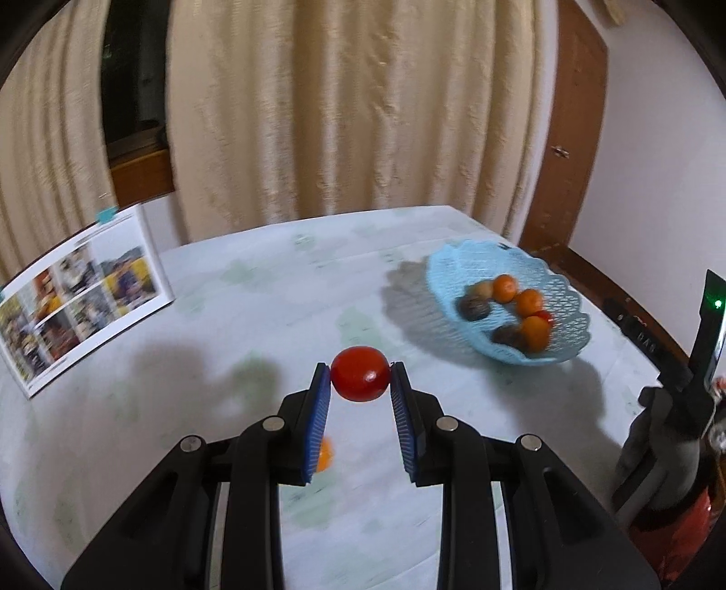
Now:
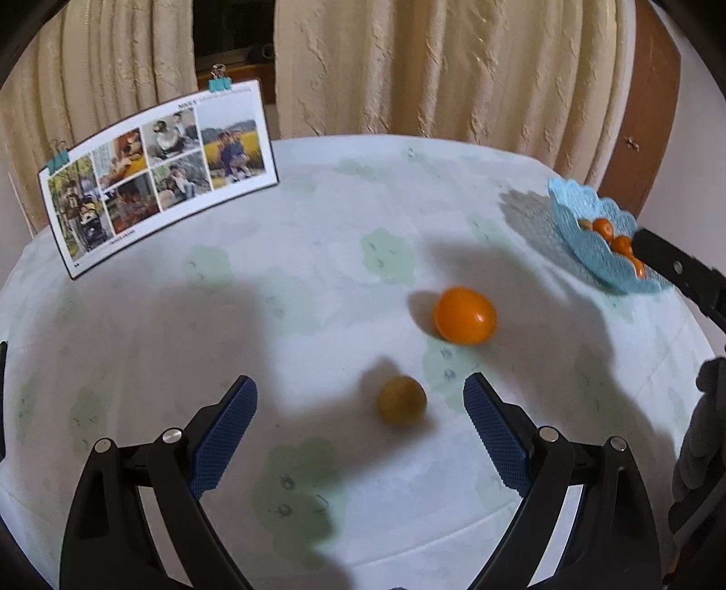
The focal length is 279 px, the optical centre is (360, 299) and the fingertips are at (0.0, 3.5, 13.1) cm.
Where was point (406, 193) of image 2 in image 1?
[285, 296]
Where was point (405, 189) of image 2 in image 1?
[285, 292]
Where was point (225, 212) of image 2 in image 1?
[131, 337]
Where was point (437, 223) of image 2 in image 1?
[309, 332]
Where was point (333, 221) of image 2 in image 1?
[212, 347]
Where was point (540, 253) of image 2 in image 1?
[418, 344]
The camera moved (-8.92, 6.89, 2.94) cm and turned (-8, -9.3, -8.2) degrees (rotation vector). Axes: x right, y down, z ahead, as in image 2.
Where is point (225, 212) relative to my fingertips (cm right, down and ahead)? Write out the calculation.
Match in image 1: (131, 337)
Lens distortion: too large to triangulate
Estimated depth ≈ 27.1 cm
Right of the camera ≈ -14.8 cm
Down from the camera ≈ -9.7 cm
Offset = (right, down, depth) − fingertips = (-14.8, -9.7, 27.1) − (0.0, 3.5, 13.1) = (-14.8, -13.2, 14.0) cm
Is that point where the fingertips would close? no
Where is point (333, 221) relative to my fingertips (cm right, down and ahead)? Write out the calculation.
Match in image 1: (212, 347)
Lens distortion: too large to triangulate
Estimated depth ≈ 26.1 cm
Right of the camera ≈ -2.5 cm
Down from the camera ≈ -7.6 cm
Offset = (right, down, depth) − fingertips = (-2.5, -7.6, 26.1) − (0.0, 3.5, 13.1) = (-2.5, -11.1, 13.0) cm
Is that point where the fingertips would close? no
